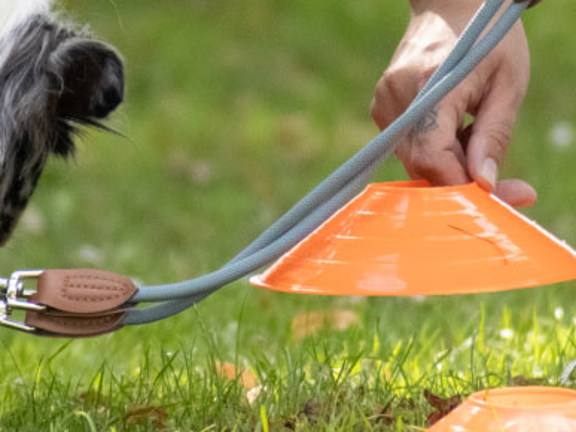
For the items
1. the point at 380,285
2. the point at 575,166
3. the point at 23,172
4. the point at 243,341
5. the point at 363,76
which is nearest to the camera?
the point at 380,285

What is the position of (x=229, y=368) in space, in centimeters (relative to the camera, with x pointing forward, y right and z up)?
(601, -10, -26)

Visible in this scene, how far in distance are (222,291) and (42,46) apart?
8.37ft

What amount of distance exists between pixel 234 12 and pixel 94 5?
99 centimetres

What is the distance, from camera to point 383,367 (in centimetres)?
595

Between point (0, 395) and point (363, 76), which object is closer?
point (0, 395)

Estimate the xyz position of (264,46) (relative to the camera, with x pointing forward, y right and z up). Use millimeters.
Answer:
(14871, -101, 716)

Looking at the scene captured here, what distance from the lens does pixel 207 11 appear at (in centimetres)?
1568

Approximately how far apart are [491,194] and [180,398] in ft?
2.30

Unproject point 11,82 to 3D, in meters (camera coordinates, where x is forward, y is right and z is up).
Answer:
(5.52, -0.44, 0.21)

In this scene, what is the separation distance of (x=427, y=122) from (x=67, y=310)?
0.61m

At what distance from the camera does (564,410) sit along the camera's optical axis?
15.0 feet

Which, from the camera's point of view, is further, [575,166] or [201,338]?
[575,166]

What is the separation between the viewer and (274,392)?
5.54 metres

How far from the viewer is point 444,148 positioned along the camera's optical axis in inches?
206

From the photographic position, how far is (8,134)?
5.53m

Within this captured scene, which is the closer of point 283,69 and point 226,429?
point 226,429

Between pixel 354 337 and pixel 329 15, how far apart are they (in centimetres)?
897

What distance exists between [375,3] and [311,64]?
0.97m

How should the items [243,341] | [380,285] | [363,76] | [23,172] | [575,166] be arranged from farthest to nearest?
[363,76]
[575,166]
[243,341]
[23,172]
[380,285]

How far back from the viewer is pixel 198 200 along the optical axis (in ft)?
36.2

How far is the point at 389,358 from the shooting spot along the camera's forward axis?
6.14 metres

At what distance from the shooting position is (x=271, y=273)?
5.10 meters
